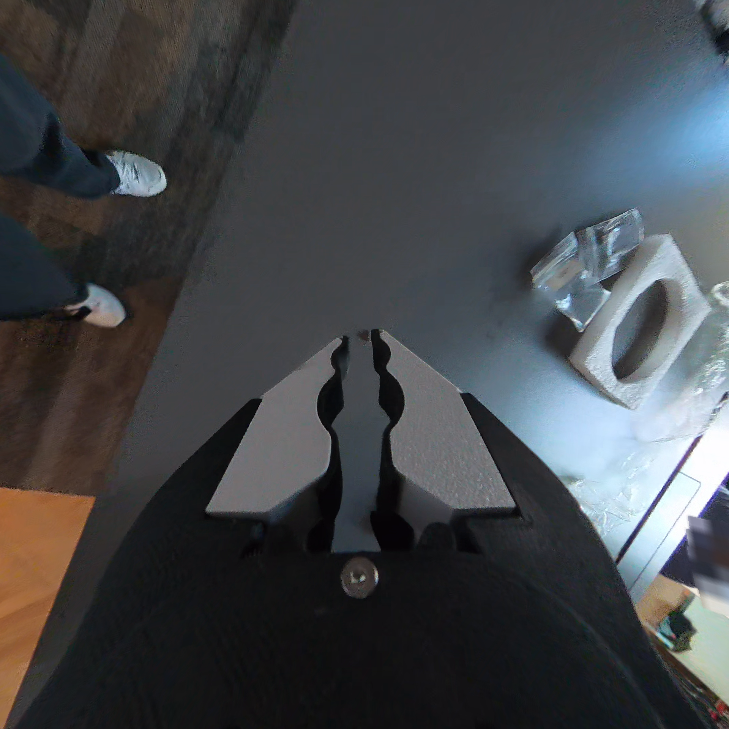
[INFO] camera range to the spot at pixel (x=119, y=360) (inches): 45
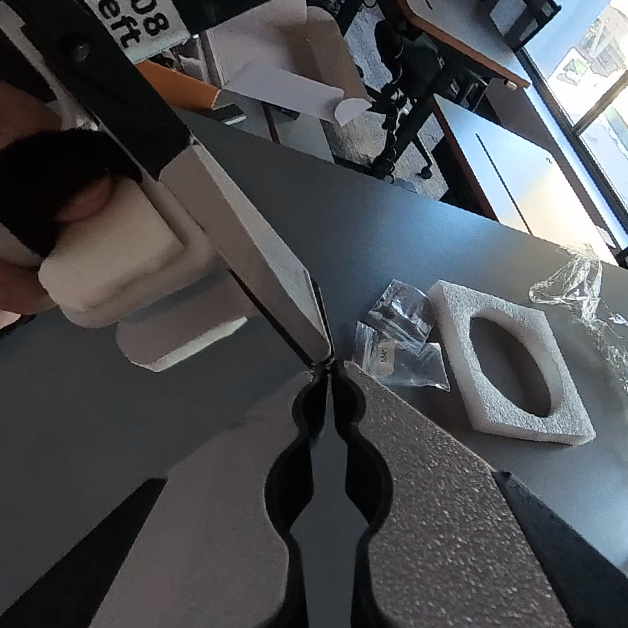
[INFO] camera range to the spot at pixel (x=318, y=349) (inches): 6
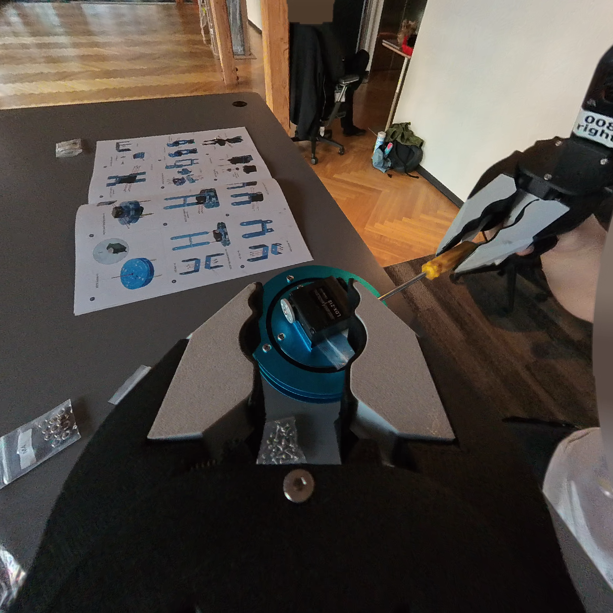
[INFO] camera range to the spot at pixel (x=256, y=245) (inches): 14
